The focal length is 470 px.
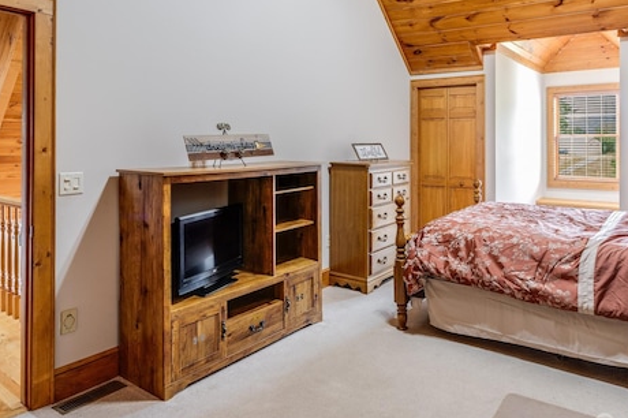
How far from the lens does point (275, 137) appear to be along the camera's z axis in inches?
147

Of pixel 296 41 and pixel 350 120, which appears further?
pixel 350 120

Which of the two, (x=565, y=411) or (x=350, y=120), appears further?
(x=350, y=120)

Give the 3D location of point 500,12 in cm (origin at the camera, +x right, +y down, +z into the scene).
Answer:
(182, -191, 436)

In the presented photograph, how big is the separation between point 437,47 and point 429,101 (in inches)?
26.0

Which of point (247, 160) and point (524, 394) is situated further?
point (247, 160)

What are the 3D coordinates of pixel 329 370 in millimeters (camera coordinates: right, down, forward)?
(98, 917, 2779)

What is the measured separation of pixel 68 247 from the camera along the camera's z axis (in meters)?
2.59

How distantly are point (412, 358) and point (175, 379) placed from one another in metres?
1.34

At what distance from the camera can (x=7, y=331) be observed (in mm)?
3531

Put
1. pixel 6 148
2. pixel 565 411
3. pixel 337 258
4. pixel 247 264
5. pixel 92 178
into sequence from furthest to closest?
1. pixel 6 148
2. pixel 337 258
3. pixel 247 264
4. pixel 92 178
5. pixel 565 411

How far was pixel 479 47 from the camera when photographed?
16.0ft

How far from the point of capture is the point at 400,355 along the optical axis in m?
2.93

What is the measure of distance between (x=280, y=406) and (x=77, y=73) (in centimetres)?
198

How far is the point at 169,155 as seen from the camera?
119 inches

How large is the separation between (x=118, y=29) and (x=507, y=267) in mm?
2604

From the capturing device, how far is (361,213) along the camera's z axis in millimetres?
4117

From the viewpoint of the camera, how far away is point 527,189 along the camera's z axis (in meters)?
5.99

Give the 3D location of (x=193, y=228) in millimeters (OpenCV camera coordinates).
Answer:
(-690, 108, 2842)

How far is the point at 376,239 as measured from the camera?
4.18 m

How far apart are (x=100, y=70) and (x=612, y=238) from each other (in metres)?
3.00

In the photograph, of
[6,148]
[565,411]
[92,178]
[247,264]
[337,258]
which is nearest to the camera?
[565,411]

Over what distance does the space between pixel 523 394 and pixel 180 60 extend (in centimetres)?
276
